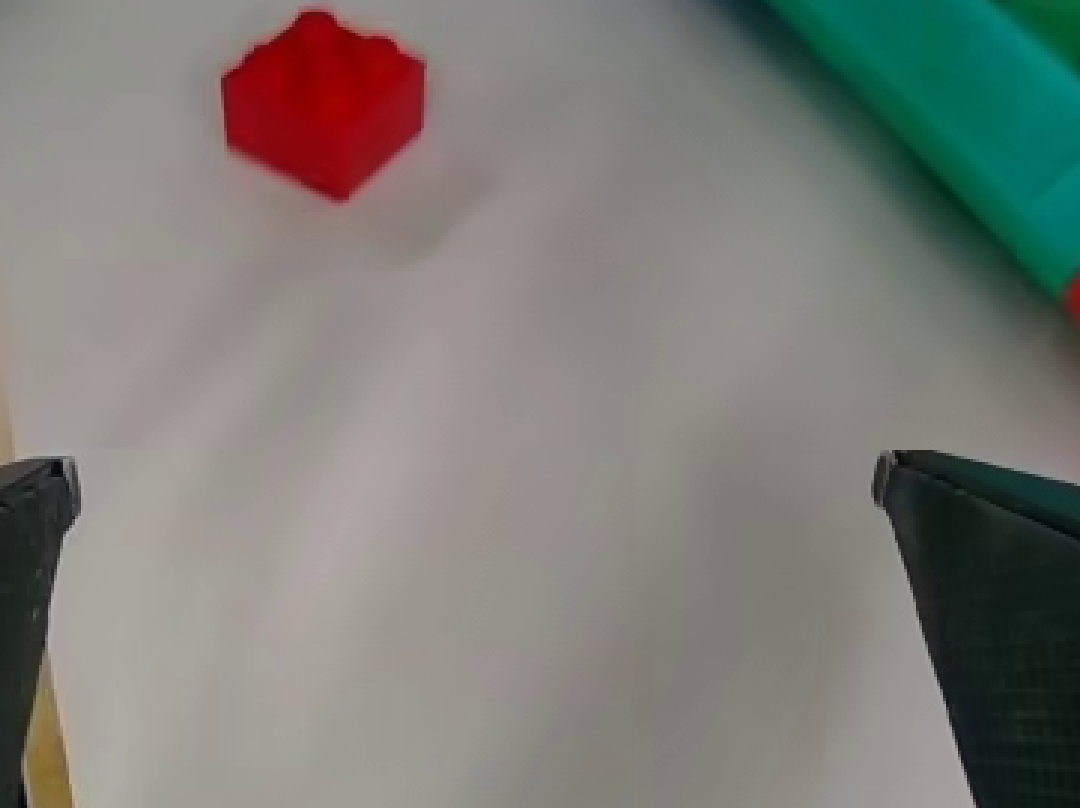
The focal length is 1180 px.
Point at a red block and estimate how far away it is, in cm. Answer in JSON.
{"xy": [320, 102], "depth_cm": 24.7}
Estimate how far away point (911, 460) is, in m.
0.101
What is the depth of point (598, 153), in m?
0.273
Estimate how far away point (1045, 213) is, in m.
0.214
